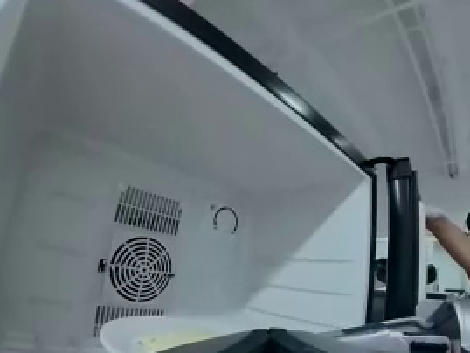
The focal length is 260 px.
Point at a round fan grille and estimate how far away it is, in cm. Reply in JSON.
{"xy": [142, 269], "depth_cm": 30.3}
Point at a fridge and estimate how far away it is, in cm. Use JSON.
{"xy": [32, 110], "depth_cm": 18.1}
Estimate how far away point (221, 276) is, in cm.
38.7
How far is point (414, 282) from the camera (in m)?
0.269
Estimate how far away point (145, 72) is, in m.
0.164
